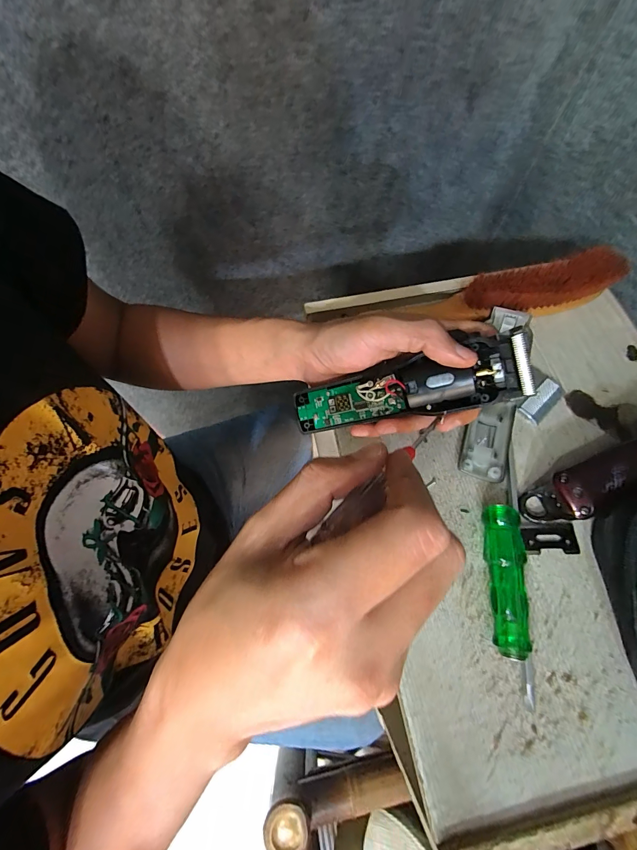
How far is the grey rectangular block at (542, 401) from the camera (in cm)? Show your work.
Edges: (558, 383), (525, 418)
Real size ≈ 4.1 cm
Apparent size = √((558 - 525)² + (418 - 383)²) = 48 px
Focal length ≈ 350 px
Distance from the camera = focal length × real size / apparent size = 350 × 4.1 / 48 = 29.9 cm
